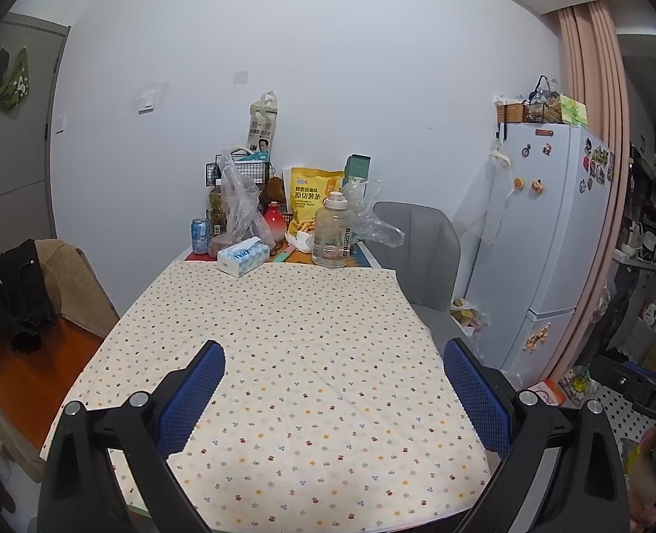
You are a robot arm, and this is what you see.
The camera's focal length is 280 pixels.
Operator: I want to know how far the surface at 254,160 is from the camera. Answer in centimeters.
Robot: 102.3 centimeters.
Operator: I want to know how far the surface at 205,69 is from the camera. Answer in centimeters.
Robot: 94.0 centimeters.
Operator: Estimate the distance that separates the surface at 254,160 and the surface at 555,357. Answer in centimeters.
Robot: 189.1 centimeters.
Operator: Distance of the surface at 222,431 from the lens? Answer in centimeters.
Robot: 30.8 centimeters.
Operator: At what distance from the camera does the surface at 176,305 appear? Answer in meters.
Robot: 0.571 meters.
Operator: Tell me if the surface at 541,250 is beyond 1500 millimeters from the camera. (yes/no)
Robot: No.
